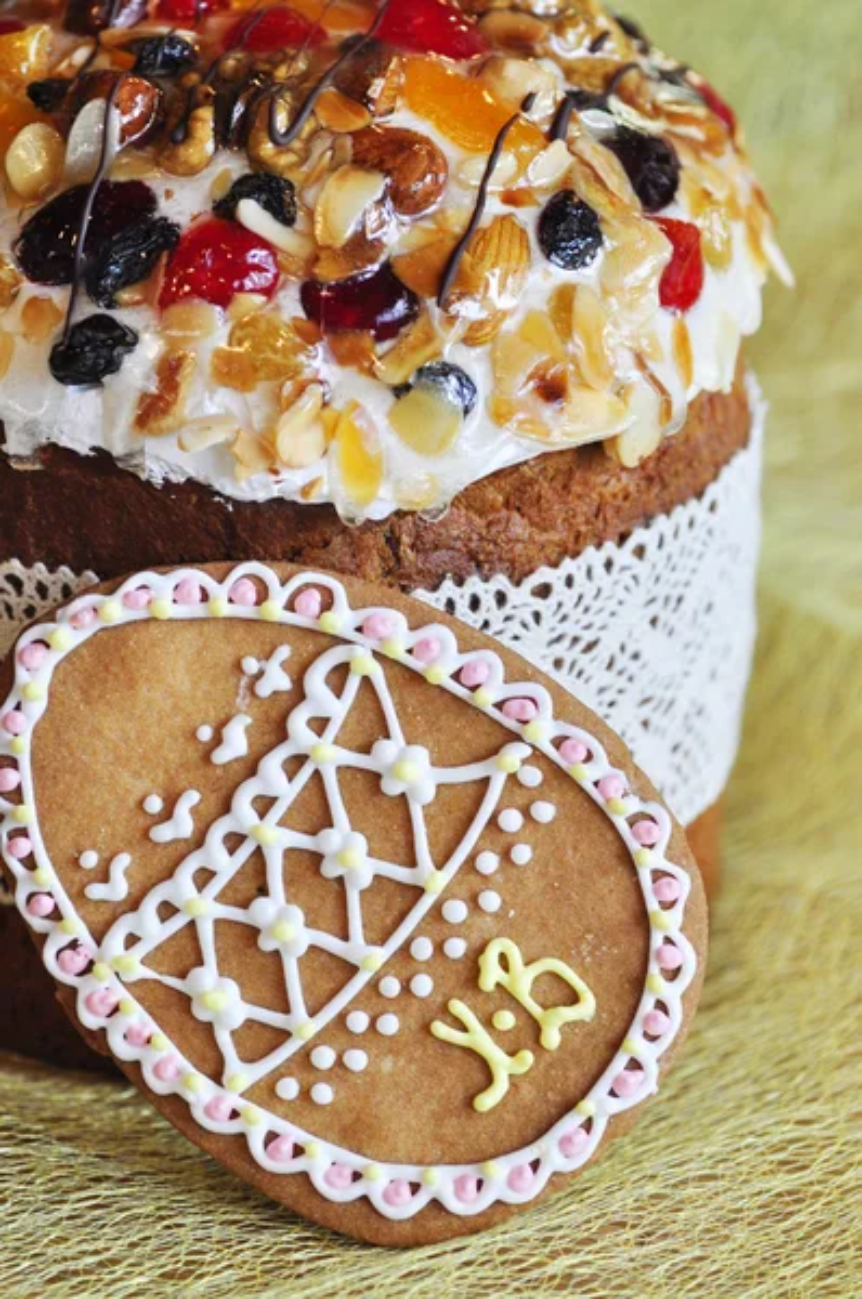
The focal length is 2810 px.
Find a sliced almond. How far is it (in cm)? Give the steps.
Location: (165, 395)
Edge pixels: (148, 436), (185, 351)
Size in the image = sqrt((185 - 148)^2 + (436 - 351)^2) = 93 px
Real size: about 1.3 cm
Depth = focal length * real size / size in the image = 2810 * 1.3 / 93 = 39.3 cm
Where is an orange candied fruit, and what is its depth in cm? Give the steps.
Location: (464, 109)
Edge pixels: (406, 74), (538, 150)
Size in the image = sqrt((538 - 406)^2 + (150 - 74)^2) = 152 px
Real size: about 2.2 cm
Depth = focal length * real size / size in the image = 2810 * 2.2 / 152 = 40.7 cm
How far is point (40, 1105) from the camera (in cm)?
44.0
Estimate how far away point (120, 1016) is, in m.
0.401
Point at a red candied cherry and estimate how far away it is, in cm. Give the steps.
Location: (219, 265)
Edge pixels: (165, 273), (273, 256)
Size in the image = sqrt((273 - 165)^2 + (273 - 256)^2) = 109 px
Real size: about 1.6 cm
Depth = focal length * real size / size in the image = 2810 * 1.6 / 109 = 41.2 cm
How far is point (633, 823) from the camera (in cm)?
40.2
